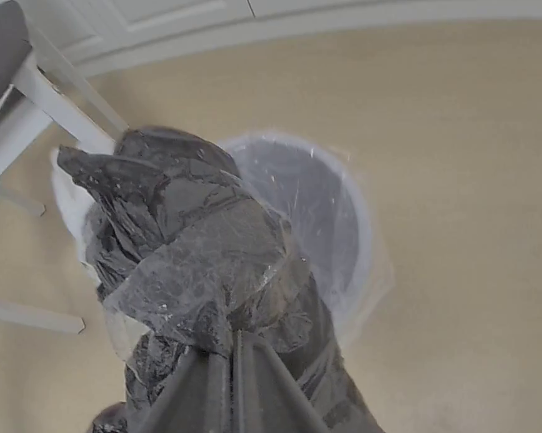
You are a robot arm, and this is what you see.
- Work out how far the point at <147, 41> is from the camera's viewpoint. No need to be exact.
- 0.78 metres
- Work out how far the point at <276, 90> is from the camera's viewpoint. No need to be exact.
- 0.68 metres
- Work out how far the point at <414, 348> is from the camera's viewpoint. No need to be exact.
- 0.44 metres
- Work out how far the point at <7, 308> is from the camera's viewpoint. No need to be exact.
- 0.43 metres
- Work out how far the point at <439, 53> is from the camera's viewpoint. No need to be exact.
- 0.60 metres
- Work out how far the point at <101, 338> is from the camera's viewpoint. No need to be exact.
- 0.57 metres
